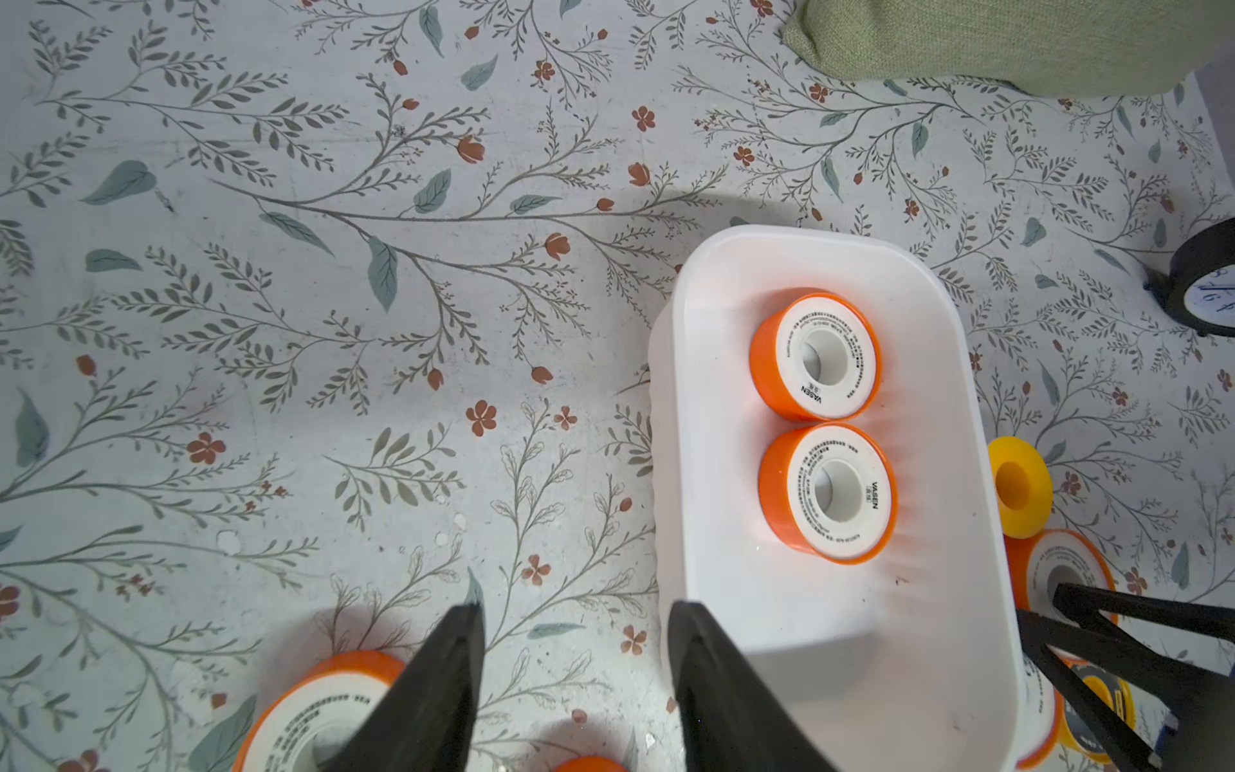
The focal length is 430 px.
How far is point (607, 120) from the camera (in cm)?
27.8
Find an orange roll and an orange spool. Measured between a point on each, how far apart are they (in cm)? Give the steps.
Orange roll: at (812, 347), depth ≈ 25.6 cm
Orange spool: at (349, 682), depth ≈ 17.9 cm
Gap across the image ≈ 26.9 cm
Depth gap = 25.6 - 17.9 = 7.7 cm
Total distance = √(gap across the image² + depth gap²) = √(26.9² + 7.7²) = 28.0 cm
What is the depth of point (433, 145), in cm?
25.2
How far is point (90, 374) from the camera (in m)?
0.20
